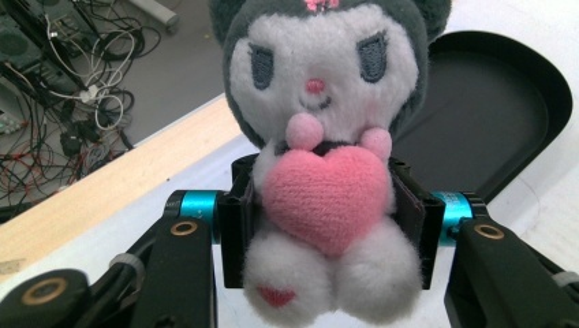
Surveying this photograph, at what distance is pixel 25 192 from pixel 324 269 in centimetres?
133.8

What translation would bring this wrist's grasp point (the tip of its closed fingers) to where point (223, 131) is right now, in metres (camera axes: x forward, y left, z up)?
(0.232, 0.087, 0.045)

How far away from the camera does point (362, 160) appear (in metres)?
0.07

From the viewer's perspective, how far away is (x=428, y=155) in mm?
295

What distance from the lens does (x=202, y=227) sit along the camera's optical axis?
72 mm

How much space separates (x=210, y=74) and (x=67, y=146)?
1.945 feet

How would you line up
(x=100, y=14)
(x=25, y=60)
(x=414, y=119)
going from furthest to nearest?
(x=100, y=14)
(x=25, y=60)
(x=414, y=119)

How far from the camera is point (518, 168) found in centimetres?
27.8

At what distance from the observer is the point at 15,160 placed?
109.3cm

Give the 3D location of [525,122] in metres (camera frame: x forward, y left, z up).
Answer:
(0.306, -0.245, 0.043)

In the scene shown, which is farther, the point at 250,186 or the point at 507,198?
the point at 507,198

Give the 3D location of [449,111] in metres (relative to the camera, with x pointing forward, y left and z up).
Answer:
(0.316, -0.171, 0.056)

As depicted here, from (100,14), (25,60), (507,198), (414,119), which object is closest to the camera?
(507,198)

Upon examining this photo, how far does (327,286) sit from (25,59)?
1383 millimetres

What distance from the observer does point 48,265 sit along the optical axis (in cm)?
27.0

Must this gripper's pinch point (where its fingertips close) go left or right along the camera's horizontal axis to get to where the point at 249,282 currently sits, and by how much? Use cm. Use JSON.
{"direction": "left", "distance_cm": 2.0}

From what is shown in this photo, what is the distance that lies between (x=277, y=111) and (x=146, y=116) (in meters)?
1.21

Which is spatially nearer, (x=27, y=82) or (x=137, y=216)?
(x=137, y=216)

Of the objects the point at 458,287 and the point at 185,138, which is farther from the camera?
the point at 185,138

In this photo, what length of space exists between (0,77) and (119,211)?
1.26 m

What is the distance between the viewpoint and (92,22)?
1.27 m

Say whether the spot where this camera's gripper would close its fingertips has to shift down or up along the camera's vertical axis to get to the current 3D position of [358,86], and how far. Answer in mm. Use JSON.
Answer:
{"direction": "up", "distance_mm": 28}

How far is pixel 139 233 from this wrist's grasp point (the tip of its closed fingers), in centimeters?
23.0

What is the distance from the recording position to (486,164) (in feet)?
0.94

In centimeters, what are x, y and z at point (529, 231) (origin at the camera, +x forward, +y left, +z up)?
(25.8, -21.0, -5.9)

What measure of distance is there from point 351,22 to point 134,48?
4.864 ft

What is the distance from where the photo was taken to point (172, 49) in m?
1.29
